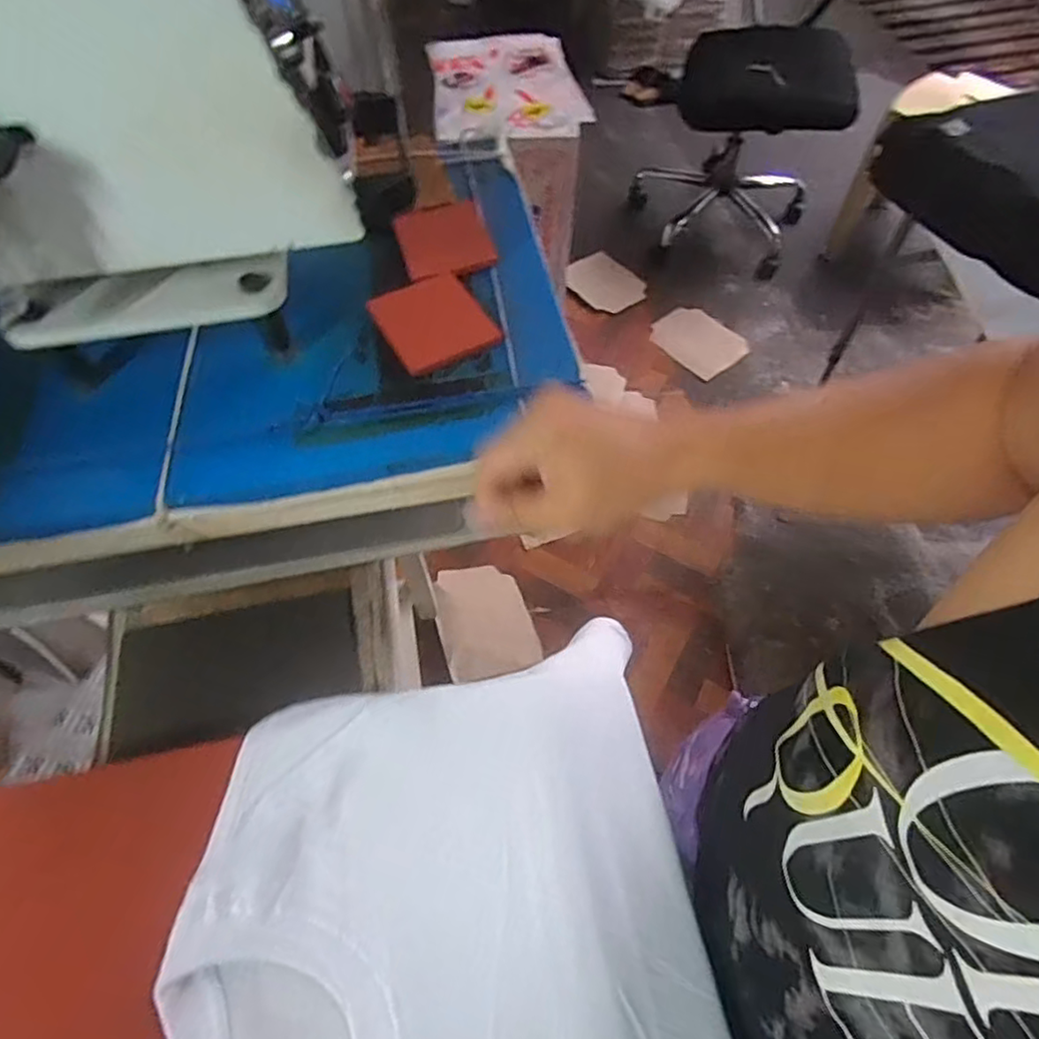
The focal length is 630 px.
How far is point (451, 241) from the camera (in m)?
0.552
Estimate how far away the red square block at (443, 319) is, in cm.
50.4
